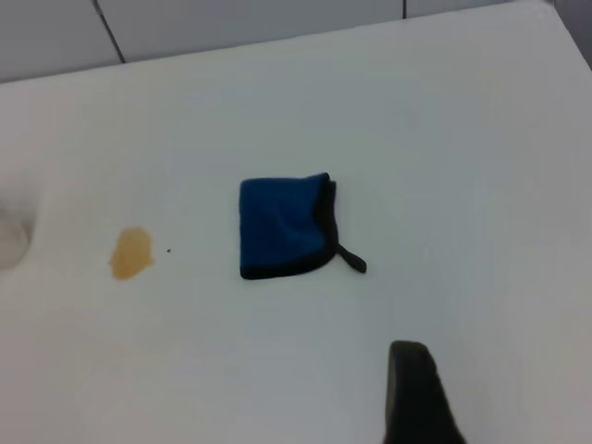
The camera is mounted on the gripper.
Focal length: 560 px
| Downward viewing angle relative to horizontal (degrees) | 53 degrees |
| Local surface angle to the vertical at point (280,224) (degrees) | 89 degrees |
